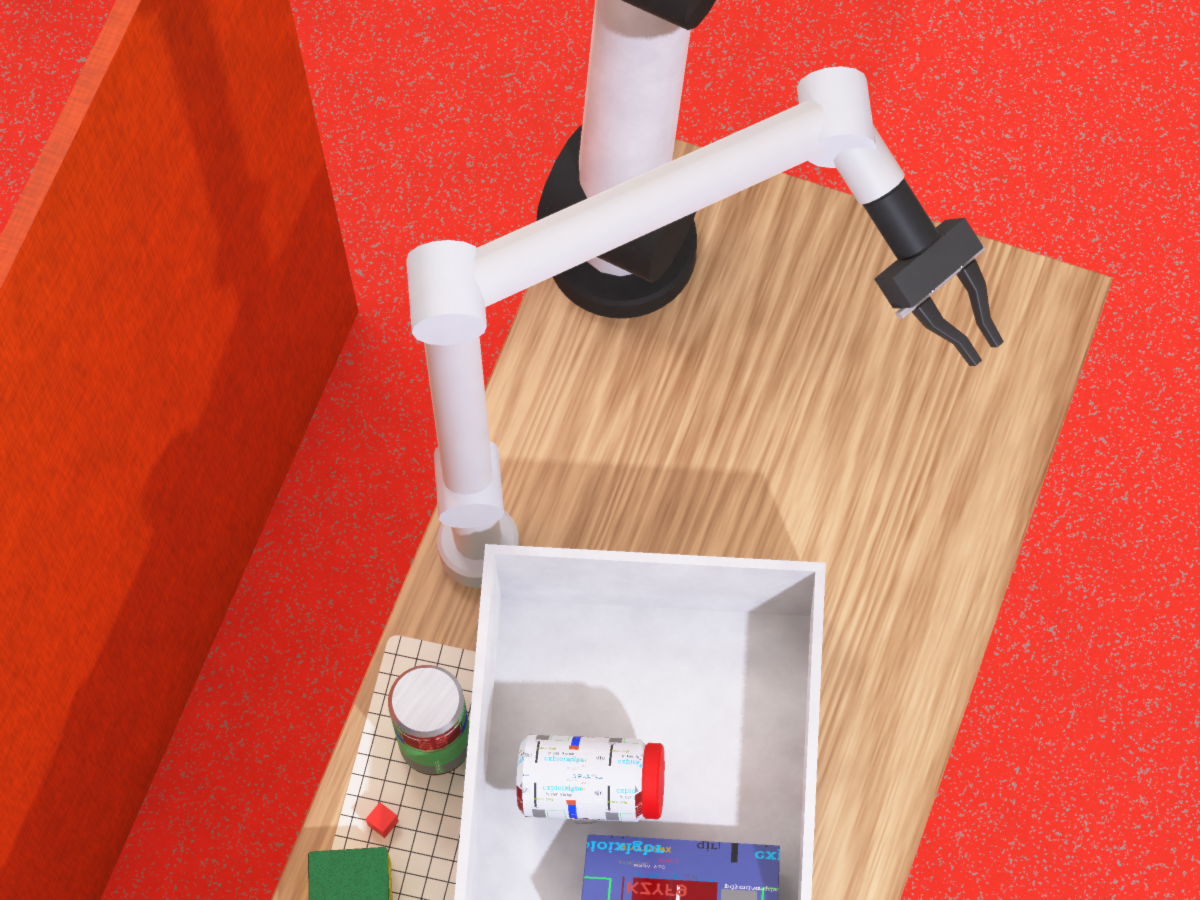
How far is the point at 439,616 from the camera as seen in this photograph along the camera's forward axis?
2.91 metres

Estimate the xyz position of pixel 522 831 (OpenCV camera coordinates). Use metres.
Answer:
(-0.069, 0.339, 2.823)

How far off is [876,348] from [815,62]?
1.01 m

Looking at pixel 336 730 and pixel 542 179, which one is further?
pixel 542 179

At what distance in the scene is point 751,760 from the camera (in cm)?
284.3

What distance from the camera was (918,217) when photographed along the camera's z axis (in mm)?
2569

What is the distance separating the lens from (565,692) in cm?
287.2

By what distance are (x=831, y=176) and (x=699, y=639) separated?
112.3 centimetres

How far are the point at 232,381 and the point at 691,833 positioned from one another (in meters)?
0.85

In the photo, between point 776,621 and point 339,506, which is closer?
point 776,621

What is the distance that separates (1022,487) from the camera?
2942 millimetres

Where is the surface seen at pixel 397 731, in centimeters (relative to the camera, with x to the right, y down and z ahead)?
(-17.6, 24.5, 276.5)

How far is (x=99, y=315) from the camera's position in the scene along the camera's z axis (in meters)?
2.90

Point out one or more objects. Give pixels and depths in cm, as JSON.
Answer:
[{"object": "block", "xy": [382, 820], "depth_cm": 281.2}, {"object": "can", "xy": [429, 719], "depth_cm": 274.0}]

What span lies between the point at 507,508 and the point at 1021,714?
0.90 metres

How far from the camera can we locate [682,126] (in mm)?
3903

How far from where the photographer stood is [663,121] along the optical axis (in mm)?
2795

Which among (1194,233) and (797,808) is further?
(1194,233)
